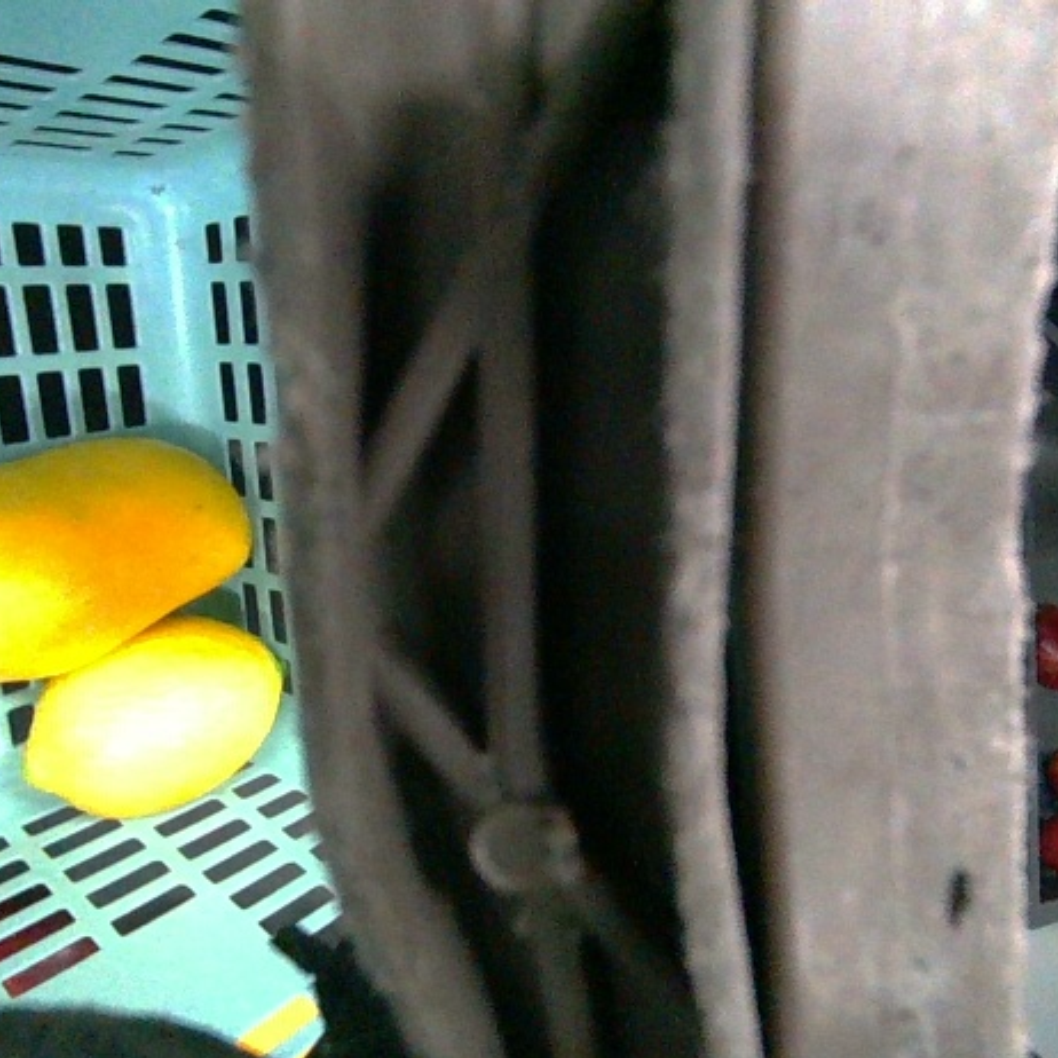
the lemon seen at x=140, y=731 width estimate	5.4 centimetres
the lemon seen at x=140, y=731 tip-to-tip length	8.2 centimetres
3D distance between the basket seen at x=19, y=227 and the mango seen at x=14, y=571	11.2 centimetres
